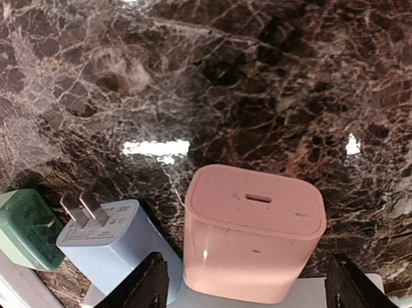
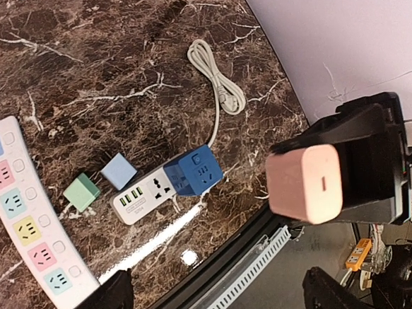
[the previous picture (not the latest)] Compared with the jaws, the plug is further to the left in the image.
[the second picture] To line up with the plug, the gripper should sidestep right.
